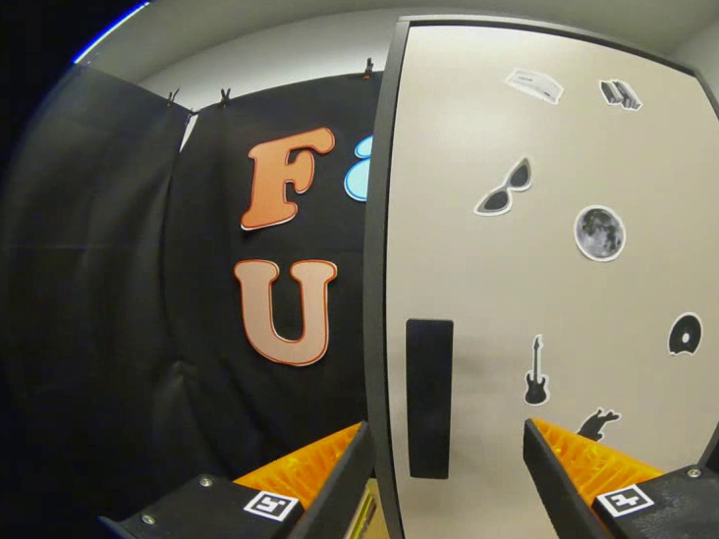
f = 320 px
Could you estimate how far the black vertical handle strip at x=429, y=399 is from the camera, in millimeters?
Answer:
214 mm
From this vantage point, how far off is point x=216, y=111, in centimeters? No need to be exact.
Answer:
102 cm
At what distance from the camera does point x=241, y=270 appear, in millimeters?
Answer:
888 mm
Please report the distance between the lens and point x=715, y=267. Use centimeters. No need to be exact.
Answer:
15 cm
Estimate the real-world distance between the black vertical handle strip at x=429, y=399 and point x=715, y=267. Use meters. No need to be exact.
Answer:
0.29 m
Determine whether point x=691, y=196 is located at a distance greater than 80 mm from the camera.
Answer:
yes
